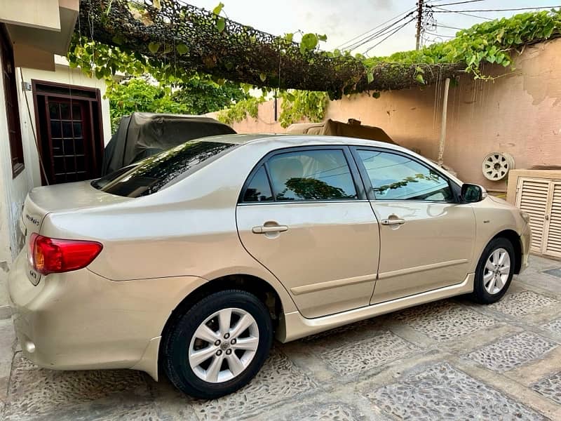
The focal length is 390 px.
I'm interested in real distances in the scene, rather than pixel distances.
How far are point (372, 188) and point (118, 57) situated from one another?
14.9ft

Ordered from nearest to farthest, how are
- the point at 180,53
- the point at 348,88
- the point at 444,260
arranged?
the point at 444,260
the point at 180,53
the point at 348,88

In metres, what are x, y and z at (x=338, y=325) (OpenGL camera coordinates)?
(0.41, -0.81, -2.75)

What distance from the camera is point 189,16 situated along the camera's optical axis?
14.8ft

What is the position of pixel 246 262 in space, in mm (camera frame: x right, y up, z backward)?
(-200, -303, -2309)

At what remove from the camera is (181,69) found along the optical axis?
5777 mm

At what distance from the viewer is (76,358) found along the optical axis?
1.96 metres

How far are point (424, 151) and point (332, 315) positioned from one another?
20.2 ft

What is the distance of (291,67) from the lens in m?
5.91

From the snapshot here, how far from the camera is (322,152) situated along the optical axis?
2857 mm

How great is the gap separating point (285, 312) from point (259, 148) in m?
1.08

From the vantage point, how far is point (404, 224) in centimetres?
299

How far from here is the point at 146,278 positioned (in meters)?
2.03

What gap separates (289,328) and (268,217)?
0.74 meters

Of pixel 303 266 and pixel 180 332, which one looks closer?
pixel 180 332

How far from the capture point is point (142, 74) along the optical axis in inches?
244

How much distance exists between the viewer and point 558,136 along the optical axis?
5895 mm

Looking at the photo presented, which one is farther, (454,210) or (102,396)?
(454,210)

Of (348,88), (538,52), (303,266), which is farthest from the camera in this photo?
(348,88)

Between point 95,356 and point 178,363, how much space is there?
1.39 ft

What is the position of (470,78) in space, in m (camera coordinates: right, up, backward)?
(3.37, 2.33, -6.95)

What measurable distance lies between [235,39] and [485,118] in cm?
455
